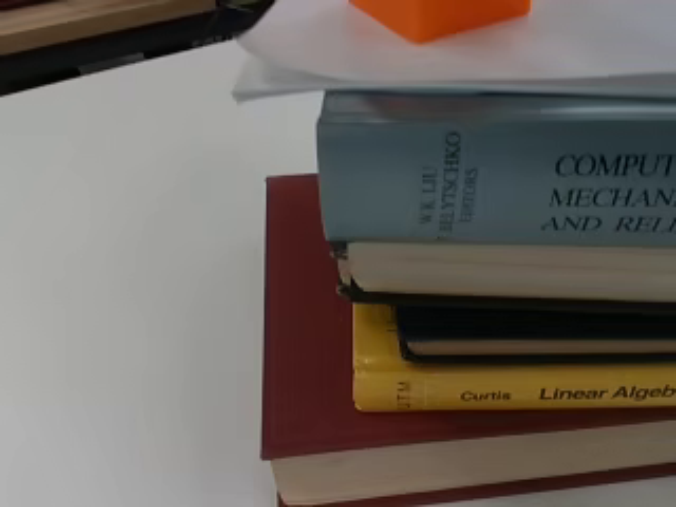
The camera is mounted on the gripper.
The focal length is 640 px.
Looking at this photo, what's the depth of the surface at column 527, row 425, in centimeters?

Maybe 21.5 cm.

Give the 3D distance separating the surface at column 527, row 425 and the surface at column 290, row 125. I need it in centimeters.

Straight line: 32.7 cm.

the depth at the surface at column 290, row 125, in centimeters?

Looks like 48.5 cm.

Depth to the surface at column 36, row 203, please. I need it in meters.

I'd estimate 0.431 m.

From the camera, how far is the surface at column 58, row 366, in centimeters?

Roughly 32.4 cm.

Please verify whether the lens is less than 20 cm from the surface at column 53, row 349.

No

